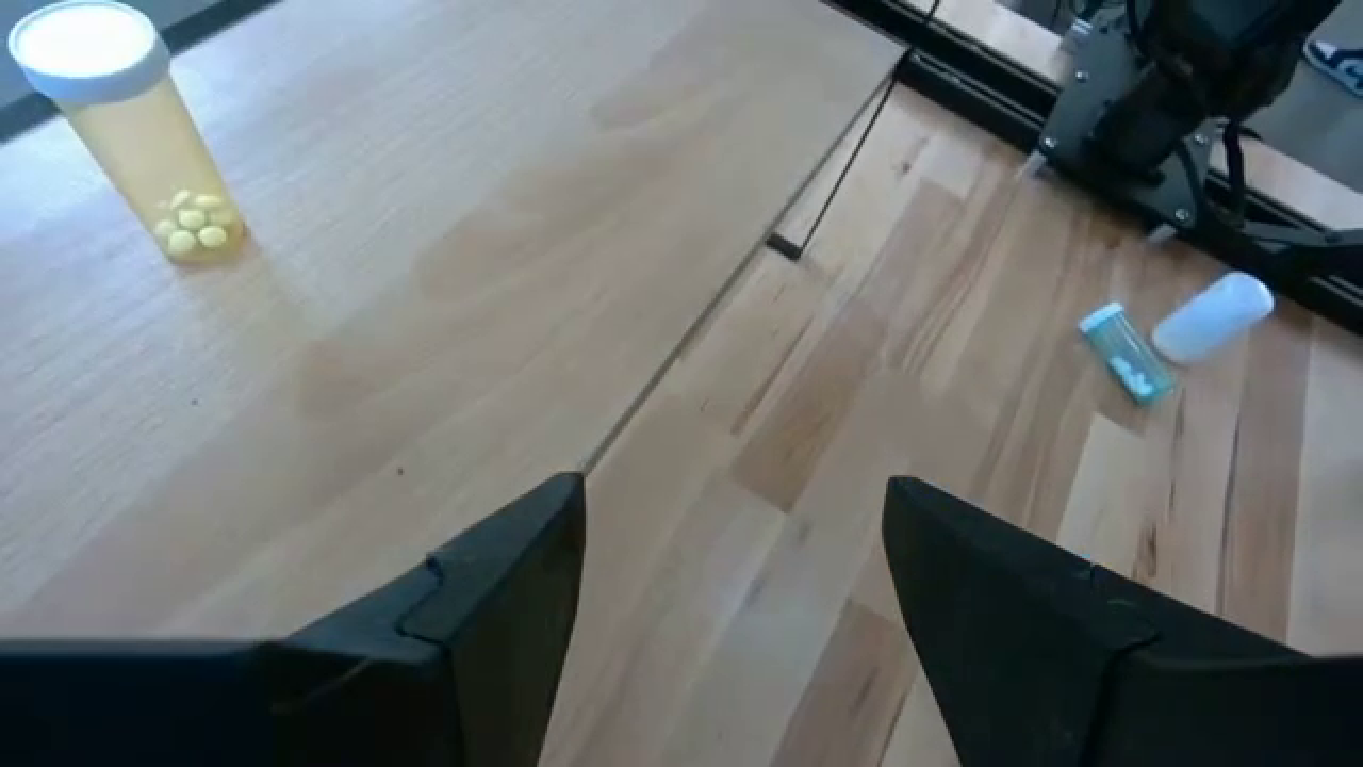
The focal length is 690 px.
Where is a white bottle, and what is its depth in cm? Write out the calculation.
Location: (1232, 305)
Edges: (1197, 297), (1228, 340)
Span in pixels = √((1228 − 1197)² + (340 − 297)²) = 53 px
True span ≈ 3.3 cm
Distance = focal length × true span ÷ span in pixels = 690 × 3.3 ÷ 53 = 43.0 cm
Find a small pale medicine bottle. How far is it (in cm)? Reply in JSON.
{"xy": [88, 50], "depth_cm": 14.5}
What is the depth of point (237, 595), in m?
0.156
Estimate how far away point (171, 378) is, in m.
0.177
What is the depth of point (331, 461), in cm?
17.5
